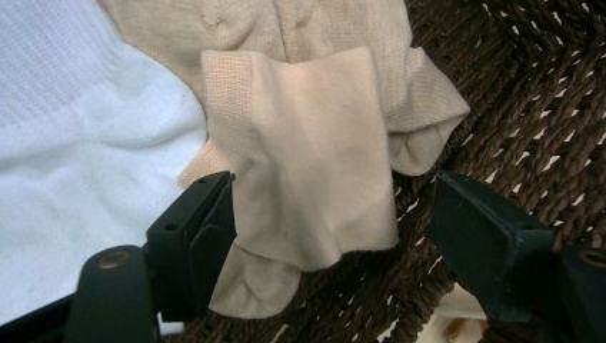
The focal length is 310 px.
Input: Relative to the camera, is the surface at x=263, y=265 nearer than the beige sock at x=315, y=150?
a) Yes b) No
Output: b
